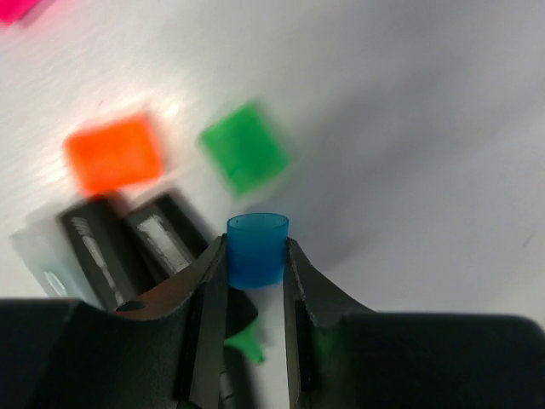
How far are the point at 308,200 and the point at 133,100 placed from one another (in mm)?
87

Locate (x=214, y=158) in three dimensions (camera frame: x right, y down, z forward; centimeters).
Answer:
(-2.5, -2.1, 14.6)

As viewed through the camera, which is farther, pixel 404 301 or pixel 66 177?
pixel 404 301

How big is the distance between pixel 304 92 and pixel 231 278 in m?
0.084

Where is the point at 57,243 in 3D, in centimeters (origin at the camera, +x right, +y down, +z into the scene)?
(-10.2, 1.8, 15.8)

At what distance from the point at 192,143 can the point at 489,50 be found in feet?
0.428

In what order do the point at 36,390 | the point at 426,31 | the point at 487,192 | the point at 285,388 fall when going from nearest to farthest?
the point at 36,390 → the point at 426,31 → the point at 487,192 → the point at 285,388

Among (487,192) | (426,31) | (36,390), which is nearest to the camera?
(36,390)

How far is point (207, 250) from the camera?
12.3 centimetres

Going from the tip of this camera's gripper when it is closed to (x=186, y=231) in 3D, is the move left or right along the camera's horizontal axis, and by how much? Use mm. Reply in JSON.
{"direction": "left", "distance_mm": 32}

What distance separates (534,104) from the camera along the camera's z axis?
144mm

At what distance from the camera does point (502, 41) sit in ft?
0.444

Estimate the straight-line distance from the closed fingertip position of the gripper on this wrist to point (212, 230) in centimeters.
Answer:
2.5

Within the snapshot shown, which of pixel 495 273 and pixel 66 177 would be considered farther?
pixel 495 273

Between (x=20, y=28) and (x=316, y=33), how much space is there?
4.56 inches

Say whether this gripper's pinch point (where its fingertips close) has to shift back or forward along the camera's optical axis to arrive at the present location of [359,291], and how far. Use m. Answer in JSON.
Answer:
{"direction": "forward", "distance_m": 0.023}

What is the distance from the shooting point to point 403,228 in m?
0.161

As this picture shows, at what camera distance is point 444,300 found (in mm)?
175

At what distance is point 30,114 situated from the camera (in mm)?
139

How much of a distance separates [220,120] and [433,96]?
3.59 inches

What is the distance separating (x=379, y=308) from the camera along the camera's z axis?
0.176 meters

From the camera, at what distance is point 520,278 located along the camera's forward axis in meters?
0.172

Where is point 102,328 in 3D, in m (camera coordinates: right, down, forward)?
(-0.020, 0.015, 0.039)

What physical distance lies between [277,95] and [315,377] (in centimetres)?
11.1

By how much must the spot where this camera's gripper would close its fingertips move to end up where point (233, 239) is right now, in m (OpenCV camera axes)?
(-0.009, -0.005, -0.015)

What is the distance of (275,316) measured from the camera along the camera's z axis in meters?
0.175
